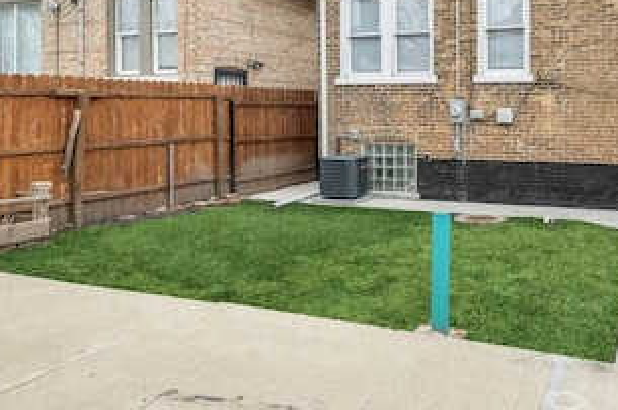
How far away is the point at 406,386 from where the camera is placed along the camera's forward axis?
369cm

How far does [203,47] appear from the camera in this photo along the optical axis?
1331 centimetres

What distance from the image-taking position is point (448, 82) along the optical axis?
33.4 ft

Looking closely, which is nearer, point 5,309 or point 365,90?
point 5,309

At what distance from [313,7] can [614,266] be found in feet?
40.4

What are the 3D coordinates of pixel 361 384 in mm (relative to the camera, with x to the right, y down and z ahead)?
(342, 1044, 3758)

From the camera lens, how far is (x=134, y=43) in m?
14.6

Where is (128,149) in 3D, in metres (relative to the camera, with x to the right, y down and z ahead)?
(-2.61, -0.90, 9.88)

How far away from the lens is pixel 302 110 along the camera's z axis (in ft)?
43.4

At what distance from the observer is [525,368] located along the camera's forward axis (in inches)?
148

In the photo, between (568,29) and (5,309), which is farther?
(568,29)

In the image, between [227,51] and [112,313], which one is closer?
[112,313]

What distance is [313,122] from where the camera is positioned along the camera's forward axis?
44.5 ft

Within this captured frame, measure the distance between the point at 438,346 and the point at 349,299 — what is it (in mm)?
1299

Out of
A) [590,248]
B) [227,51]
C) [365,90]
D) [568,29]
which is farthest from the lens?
[227,51]

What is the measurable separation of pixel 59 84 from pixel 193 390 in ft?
20.7

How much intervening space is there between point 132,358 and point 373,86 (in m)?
7.62

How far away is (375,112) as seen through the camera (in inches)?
436

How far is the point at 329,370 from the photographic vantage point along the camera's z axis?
3.99 metres

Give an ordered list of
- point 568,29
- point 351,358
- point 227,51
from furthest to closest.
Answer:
1. point 227,51
2. point 568,29
3. point 351,358

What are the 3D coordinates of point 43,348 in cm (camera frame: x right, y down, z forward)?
(-174, 93, 480)

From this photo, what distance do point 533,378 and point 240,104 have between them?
886 cm

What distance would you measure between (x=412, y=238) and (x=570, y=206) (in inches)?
138
